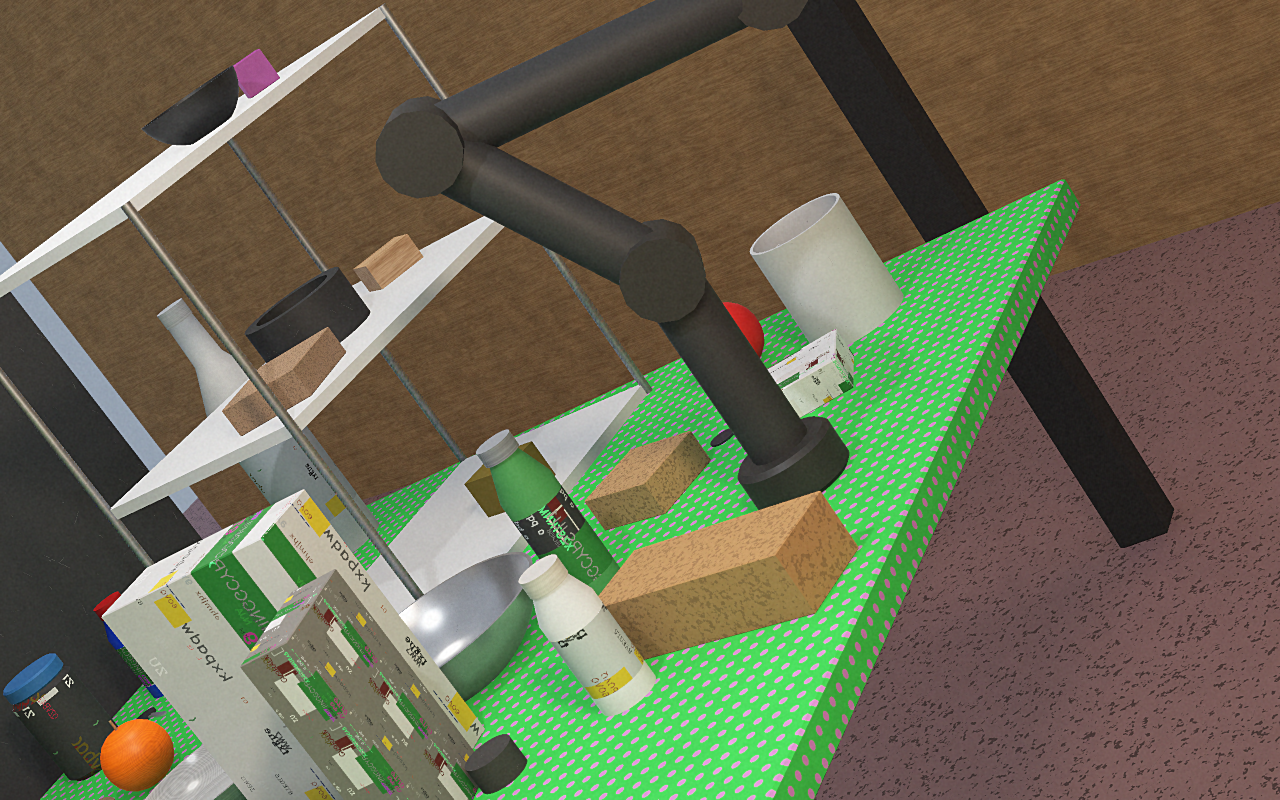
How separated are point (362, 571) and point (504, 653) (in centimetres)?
14.7

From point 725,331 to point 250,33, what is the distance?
4140 millimetres

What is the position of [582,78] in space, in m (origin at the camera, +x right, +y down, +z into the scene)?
(-0.040, -0.223, 1.498)

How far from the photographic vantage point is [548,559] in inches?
55.09

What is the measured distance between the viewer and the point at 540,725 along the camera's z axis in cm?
146.9

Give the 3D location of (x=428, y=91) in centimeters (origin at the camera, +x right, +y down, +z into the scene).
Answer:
(-50.8, -74.1, 518.7)

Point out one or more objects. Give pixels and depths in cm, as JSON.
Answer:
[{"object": "box", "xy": [648, 481], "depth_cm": 168.8}, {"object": "cylinder", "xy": [496, 764], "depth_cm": 140.9}]

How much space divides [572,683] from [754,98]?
325.9 centimetres

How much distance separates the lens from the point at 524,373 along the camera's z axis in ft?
18.440

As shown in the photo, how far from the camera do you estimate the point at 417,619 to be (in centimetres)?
170.7

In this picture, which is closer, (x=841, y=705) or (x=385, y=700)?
(x=841, y=705)

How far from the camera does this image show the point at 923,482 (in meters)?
1.442

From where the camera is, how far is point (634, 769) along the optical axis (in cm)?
131.6

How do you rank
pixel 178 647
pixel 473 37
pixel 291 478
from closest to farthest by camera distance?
pixel 178 647 < pixel 291 478 < pixel 473 37

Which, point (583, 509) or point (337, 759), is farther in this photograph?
point (583, 509)

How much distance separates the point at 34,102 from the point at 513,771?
5.095m

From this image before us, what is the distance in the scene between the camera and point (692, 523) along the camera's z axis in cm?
163.6

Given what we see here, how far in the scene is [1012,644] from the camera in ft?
10.462
